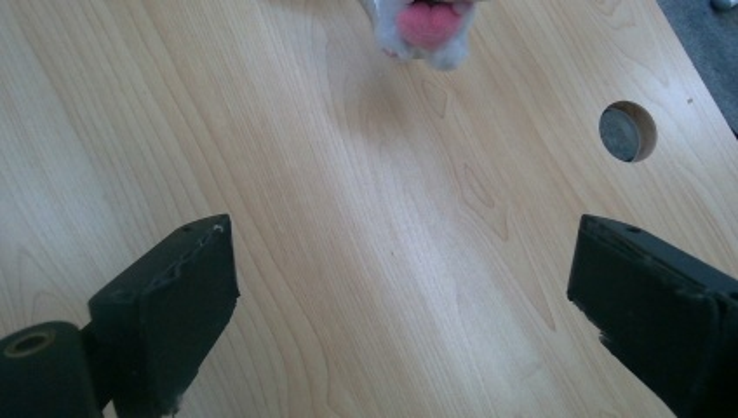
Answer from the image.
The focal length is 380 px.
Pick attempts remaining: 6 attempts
1. Estimate depth: the pale wooden table at [366, 262]. No need to be exact. Tell me briefly.
Its depth is about 0.25 m.
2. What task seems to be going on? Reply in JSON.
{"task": "reaching for a plush toy on a table"}
3. Find the depth of pixel [731, 129]. No need to be exact. Tell me briefly.
Estimated at 0.30 m.
4. Quick check: how far is pixel [67, 65] from the pale wooden table at [366, 262]? No need to be exact. Tell me briefly.
roughly 0.24 m
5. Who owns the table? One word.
Unknown
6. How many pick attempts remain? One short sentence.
There are 6 attempts remaining.
7. Pick the nearer of pixel [67, 65] and pixel [531, 23]. Tell me briefly.
Pixel [67, 65] is closer.
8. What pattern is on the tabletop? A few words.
Light wood grain
